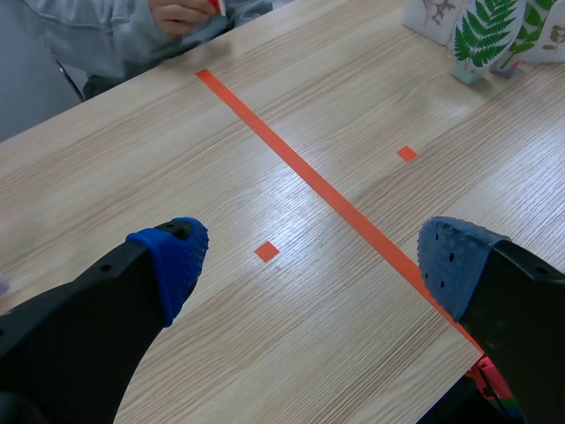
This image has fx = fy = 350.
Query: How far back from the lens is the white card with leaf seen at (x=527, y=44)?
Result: In camera coordinates, the white card with leaf seen at (x=527, y=44) has a depth of 45.7 cm.
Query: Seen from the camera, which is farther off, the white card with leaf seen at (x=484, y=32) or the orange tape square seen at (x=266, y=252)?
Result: Comparing the white card with leaf seen at (x=484, y=32) with the orange tape square seen at (x=266, y=252), the object at greater depth is the white card with leaf.
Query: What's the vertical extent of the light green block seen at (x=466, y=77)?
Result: As it sits, the light green block seen at (x=466, y=77) is 1.7 cm tall.
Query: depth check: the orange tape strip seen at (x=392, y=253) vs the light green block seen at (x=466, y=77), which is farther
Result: Of the orange tape strip seen at (x=392, y=253) and the light green block seen at (x=466, y=77), the one farther from the camera is the light green block.
